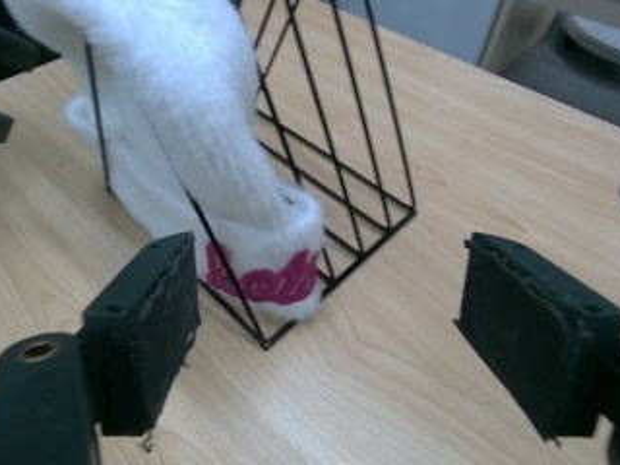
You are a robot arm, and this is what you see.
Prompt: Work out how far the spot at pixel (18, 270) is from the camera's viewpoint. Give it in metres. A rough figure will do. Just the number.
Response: 0.29

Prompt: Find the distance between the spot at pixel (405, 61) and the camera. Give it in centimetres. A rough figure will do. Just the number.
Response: 48

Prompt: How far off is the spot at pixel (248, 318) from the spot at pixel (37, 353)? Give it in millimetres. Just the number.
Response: 187

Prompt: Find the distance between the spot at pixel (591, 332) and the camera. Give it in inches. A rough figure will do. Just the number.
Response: 3

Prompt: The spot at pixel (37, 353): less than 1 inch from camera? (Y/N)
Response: N

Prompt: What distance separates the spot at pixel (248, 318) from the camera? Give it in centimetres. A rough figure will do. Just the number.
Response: 25

